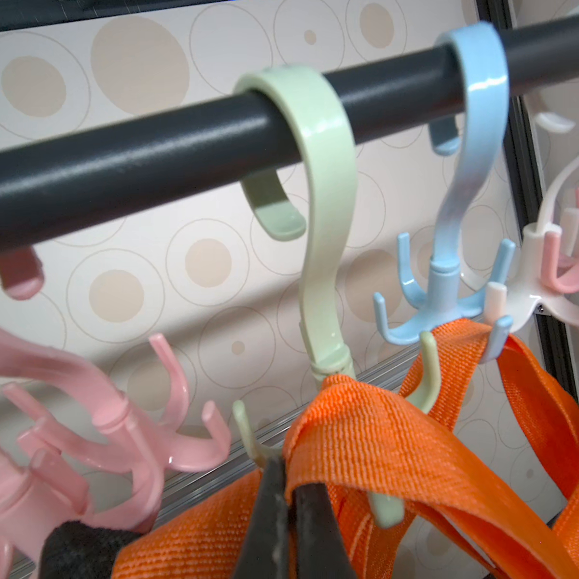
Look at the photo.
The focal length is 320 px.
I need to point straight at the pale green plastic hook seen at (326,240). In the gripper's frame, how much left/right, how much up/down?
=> 0.9 centimetres right and 6.3 centimetres up
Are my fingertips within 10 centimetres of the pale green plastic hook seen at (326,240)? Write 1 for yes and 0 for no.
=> 1
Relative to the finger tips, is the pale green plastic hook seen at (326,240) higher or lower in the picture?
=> higher
